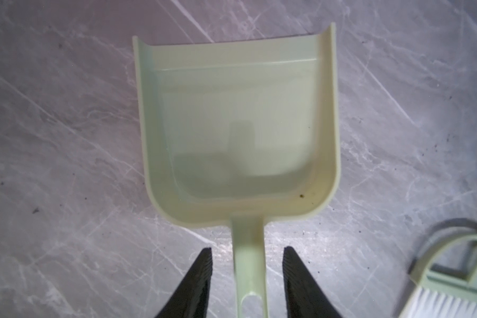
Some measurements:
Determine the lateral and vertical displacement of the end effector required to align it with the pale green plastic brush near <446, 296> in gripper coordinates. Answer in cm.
right 16.4 centimeters and down 7.4 centimeters
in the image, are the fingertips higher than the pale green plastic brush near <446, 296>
yes
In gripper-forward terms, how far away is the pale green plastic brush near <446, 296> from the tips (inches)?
approx. 0.8 inches
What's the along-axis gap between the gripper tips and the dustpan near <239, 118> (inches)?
approx. 2.6 inches
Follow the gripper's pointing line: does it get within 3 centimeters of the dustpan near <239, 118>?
no
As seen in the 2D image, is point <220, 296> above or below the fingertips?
below
